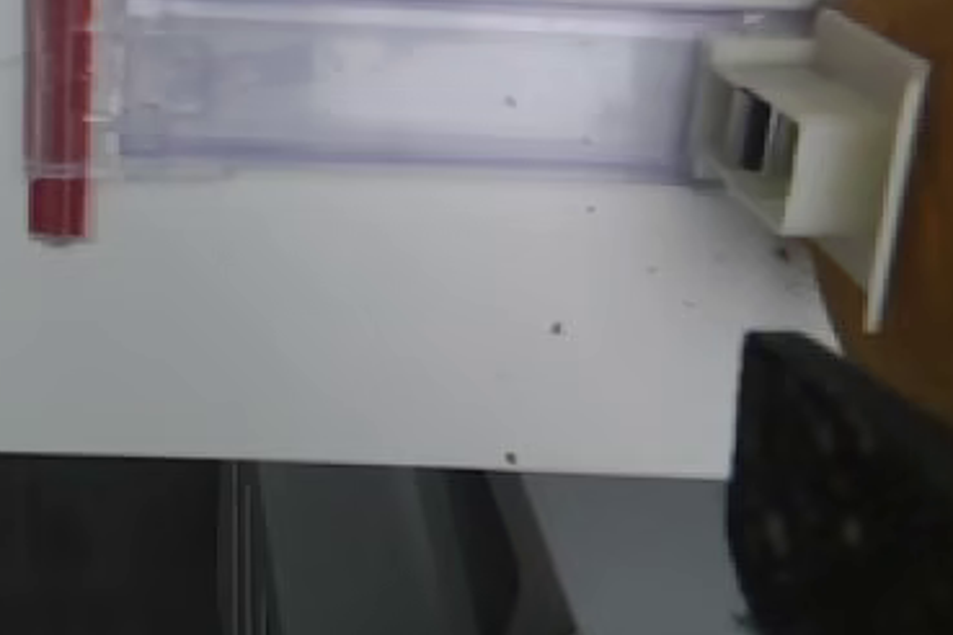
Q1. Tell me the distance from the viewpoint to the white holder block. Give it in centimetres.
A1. 19.3 cm

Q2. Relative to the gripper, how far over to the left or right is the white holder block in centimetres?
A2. right by 7.1 cm

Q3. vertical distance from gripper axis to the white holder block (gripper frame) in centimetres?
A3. up by 0.2 cm

